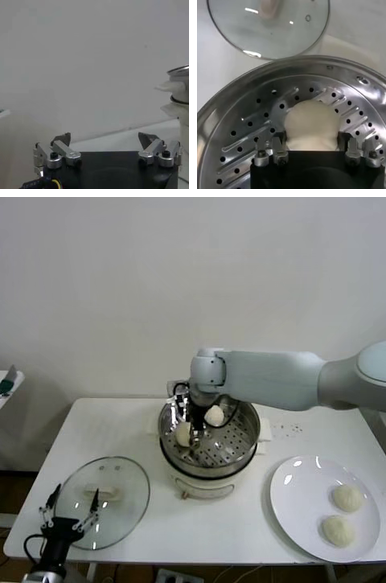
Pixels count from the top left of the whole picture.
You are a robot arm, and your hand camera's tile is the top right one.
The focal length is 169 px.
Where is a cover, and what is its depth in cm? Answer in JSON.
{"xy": [268, 31], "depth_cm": 39.2}
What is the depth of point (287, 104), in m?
0.241
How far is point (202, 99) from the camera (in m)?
0.359
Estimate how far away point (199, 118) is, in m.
0.158
